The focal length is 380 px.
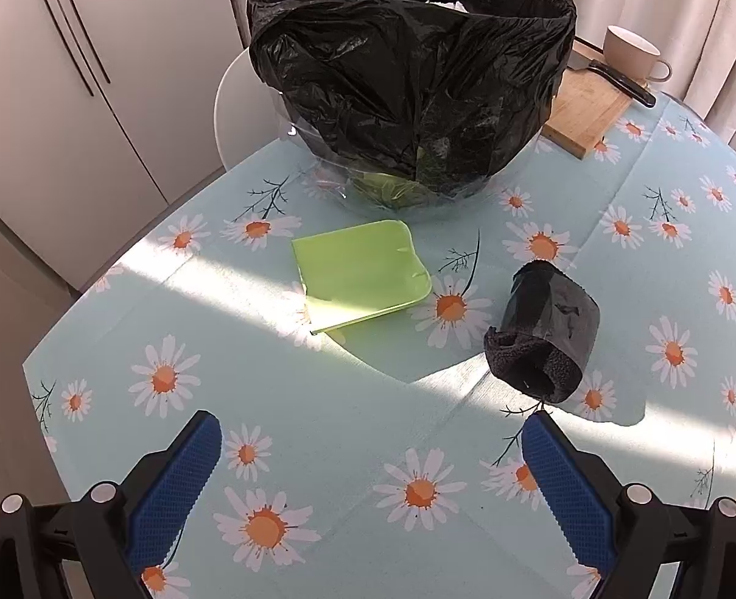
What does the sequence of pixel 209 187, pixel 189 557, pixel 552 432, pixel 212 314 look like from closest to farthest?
pixel 552 432 < pixel 189 557 < pixel 212 314 < pixel 209 187

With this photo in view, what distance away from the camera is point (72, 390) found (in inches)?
9.86

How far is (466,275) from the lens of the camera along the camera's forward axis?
285mm

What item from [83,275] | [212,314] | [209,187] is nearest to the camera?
[212,314]

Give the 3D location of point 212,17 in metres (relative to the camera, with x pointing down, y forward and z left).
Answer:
(-0.917, 0.883, 0.504)

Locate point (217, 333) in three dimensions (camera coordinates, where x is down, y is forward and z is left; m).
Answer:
(0.025, 0.272, 0.116)

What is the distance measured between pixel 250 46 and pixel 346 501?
0.29m

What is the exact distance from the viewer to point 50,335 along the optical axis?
0.28 m

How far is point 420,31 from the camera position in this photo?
14.2 centimetres

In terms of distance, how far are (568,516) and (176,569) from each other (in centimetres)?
25.6

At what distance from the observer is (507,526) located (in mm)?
198

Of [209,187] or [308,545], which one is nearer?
[308,545]

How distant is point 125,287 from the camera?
29.7 centimetres

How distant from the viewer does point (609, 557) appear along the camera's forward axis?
5.1 centimetres

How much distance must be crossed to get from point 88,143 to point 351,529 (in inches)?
49.38

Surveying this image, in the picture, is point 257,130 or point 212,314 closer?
point 212,314

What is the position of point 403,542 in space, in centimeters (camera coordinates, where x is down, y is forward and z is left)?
(15.1, 19.8, -2.2)

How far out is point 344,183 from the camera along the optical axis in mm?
275

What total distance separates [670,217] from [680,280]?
0.09 m

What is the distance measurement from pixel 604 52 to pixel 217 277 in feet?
2.21

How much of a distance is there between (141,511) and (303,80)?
0.20 metres

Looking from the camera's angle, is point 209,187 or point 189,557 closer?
point 189,557

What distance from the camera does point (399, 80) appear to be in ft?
0.55
